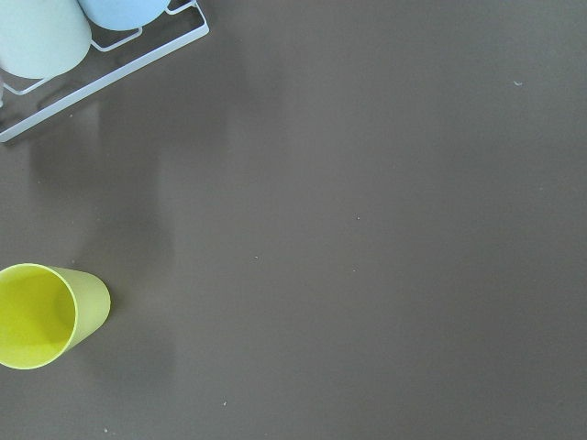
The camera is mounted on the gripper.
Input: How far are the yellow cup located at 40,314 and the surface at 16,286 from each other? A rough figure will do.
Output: 4 cm or so.
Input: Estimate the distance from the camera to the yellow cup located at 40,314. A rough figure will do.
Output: It's about 35 cm away.
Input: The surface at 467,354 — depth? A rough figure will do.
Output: Around 38 cm.
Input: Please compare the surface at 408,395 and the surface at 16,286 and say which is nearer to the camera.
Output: That would be the surface at 16,286.
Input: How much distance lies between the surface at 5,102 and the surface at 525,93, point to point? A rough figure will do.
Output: About 48 cm apart.
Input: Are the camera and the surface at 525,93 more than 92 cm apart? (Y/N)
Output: N
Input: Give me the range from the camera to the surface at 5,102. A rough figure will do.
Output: It's 39 cm away.
